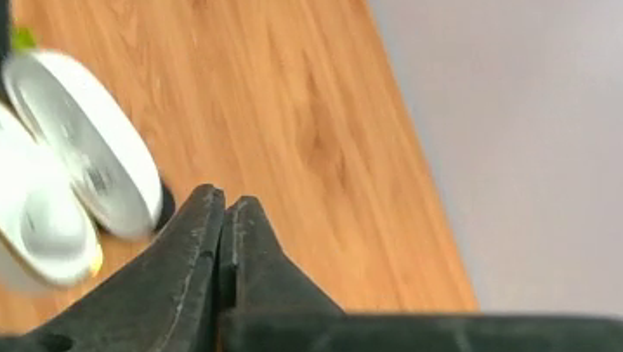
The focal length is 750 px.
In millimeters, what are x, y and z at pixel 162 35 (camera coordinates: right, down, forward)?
(-114, -108, 556)

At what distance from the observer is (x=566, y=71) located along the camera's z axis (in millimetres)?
667

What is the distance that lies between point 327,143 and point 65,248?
1.621 ft

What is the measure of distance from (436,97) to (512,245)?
0.16 meters

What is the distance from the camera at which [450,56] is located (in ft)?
2.41

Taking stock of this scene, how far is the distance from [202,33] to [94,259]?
43.0cm

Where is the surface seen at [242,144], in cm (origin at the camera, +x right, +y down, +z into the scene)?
(-5.5, -2.5, 58.2)

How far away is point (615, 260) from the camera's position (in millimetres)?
663

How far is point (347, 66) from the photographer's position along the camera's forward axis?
717mm

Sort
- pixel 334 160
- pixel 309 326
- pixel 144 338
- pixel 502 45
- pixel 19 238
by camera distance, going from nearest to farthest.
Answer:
pixel 309 326, pixel 144 338, pixel 19 238, pixel 334 160, pixel 502 45

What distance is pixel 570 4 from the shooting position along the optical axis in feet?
2.15

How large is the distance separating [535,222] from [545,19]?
18.4 cm

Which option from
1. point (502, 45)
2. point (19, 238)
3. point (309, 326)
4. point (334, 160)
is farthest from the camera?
point (502, 45)

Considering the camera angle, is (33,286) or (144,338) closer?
(144,338)

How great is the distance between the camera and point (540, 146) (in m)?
0.69

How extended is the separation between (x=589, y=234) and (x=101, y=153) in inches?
22.88

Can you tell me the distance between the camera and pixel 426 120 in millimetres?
762

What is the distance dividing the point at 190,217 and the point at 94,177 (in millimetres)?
60

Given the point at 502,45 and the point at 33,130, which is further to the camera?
the point at 502,45

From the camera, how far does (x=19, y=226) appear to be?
0.17m

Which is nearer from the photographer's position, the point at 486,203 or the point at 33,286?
the point at 33,286

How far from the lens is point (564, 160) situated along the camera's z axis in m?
0.68

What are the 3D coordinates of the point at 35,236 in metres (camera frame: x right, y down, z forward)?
(-0.064, 0.014, 0.169)
